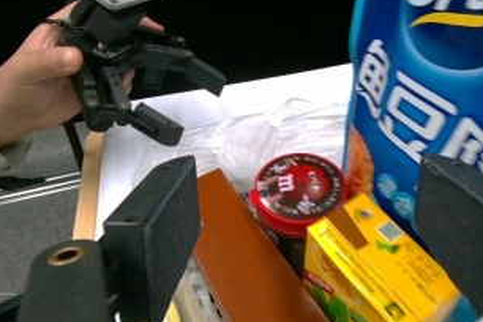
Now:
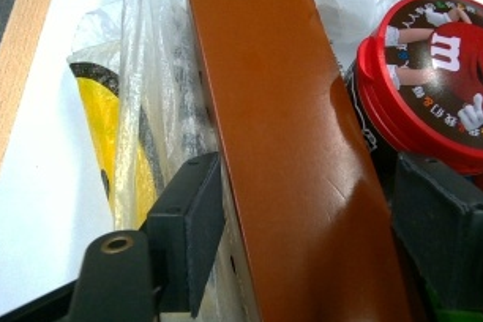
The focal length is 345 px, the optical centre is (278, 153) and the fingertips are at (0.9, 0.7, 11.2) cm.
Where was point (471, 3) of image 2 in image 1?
[296, 155]
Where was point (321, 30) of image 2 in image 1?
[233, 192]
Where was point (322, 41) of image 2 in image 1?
[235, 198]
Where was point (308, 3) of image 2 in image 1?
[225, 182]
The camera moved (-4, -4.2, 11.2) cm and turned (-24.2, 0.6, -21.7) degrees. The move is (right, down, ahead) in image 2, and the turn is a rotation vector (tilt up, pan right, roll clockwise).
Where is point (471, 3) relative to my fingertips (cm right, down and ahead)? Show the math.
In image 1: (296, 155)
Lens distortion: small
With the camera's turn undone = (296, 155) rotated by (24.2, -0.6, 21.7) degrees = (321, 11)
Disparity in x = 321 - 471 = -150 px
Pixels from centre = 321 - 278 = 43 px
Depth = (focal length * move right - pixels from centre * move ahead) / disparity = (345 * (-4) - 43 * 11.2) / (-150) = (-1380 - 481.6) / (-150) = -1861.6 / (-150) = 12.4 cm
Right of the camera = (x - centre x) * depth / focal length = (471 - 278) * 12.4 / 345 = 6.9 cm
Down from the camera = (y - centre y) * depth / focal length = (3 - 153) * 12.4 / 345 = -5.4 cm
From the fingertips = (right, down, depth) - fingertips = (6.9, -5.4, 12.4) - (0.9, 0.7, 11.2) = (6.0, -6.1, 1.2) cm
If I closed now, would that point be between the fingertips? no
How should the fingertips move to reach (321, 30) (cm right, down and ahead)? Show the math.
In image 1: (233, 192)
Lens distortion: small
With the camera's turn undone = (233, 192) rotated by (24.2, -0.6, 21.7) degrees = (244, 24)
Disparity in x = 244 - 321 = -77 px
Pixels from centre = 244 - 278 = -34 px
Depth = (focal length * move right - pixels from centre * move ahead) / disparity = (345 * (-4) - (-34) * 11.2) / (-77) = (-1380 - (-380.8)) / (-77) = -999.2 / (-77) = 13.0 cm
Right of the camera = (x - centre x) * depth / focal length = (321 - 278) * 13.0 / 345 = 1.6 cm
Down from the camera = (y - centre y) * depth / focal length = (30 - 153) * 13.0 / 345 = -4.6 cm
From the fingertips = (right, down, depth) - fingertips = (1.6, -4.6, 13.0) - (0.9, 0.7, 11.2) = (0.7, -5.3, 1.8) cm
If I closed now, would that point be between the fingertips? no
